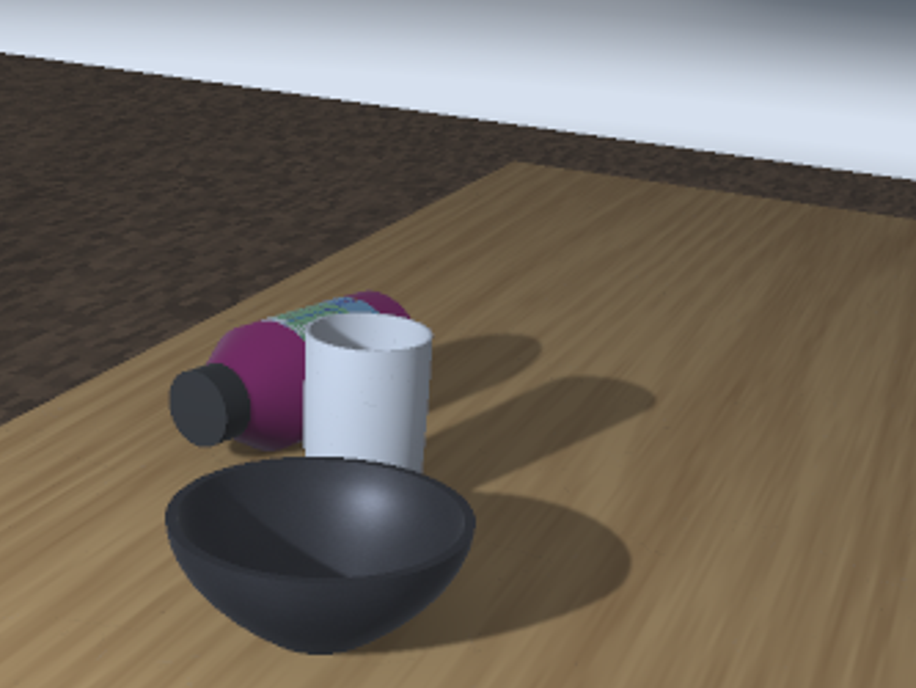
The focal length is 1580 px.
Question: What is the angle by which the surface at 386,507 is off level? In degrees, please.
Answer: 63 degrees

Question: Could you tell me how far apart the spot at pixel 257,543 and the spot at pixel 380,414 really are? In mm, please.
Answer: 70 mm

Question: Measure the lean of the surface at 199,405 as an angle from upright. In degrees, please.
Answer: 0 degrees

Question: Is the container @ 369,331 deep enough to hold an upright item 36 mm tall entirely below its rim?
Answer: Yep

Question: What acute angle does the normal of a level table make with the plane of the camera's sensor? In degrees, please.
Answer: 18 degrees

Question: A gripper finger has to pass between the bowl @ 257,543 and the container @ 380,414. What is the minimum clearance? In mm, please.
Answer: 31 mm

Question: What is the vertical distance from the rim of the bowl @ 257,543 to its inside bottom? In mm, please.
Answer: 37 mm

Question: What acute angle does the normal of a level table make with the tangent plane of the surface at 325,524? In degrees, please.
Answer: 38 degrees

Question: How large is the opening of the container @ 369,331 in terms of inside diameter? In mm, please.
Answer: 43 mm

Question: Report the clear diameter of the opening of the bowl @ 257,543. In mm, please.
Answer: 87 mm

